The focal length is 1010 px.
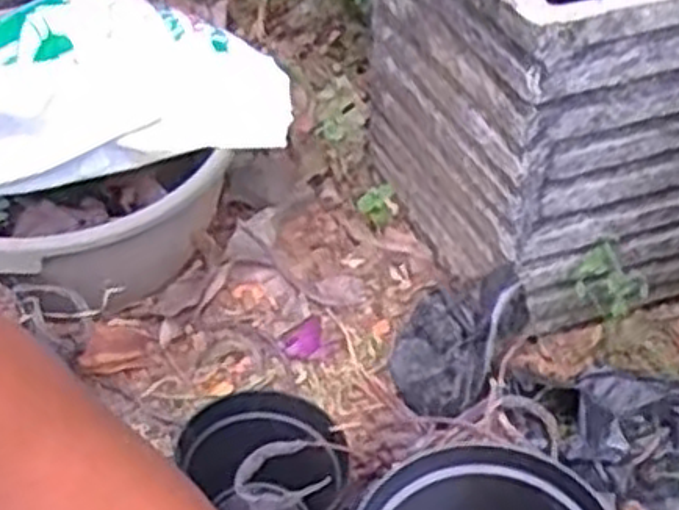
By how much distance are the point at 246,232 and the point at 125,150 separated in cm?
15.2

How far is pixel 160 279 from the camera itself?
3.312ft

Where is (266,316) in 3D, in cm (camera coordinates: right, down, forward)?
(-7.3, 6.2, 100.6)

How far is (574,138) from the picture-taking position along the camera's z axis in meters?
0.856

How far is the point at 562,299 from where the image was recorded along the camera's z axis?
0.977 metres

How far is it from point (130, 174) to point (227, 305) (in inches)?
7.59

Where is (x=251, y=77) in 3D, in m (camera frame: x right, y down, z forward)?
(-0.087, -0.171, 0.994)

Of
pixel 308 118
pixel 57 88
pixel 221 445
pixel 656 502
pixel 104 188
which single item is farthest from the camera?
pixel 308 118

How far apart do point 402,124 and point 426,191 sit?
77 mm

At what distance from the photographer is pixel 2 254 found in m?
0.848

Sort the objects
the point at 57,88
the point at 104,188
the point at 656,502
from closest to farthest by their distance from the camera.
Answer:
the point at 656,502
the point at 57,88
the point at 104,188

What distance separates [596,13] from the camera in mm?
799

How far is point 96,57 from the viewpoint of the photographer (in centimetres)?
99.8

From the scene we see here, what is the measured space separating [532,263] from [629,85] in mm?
176

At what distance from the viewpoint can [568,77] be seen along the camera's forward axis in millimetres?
812

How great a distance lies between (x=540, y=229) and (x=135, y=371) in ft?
1.295

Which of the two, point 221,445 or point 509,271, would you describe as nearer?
point 221,445

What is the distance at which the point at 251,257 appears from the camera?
1.055 m

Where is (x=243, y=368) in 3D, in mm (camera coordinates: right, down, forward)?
(-93, 109, 966)

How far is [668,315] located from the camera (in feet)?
3.453

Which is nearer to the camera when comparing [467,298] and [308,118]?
[467,298]

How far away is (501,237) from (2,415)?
2.186 ft

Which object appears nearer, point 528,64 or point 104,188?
point 528,64
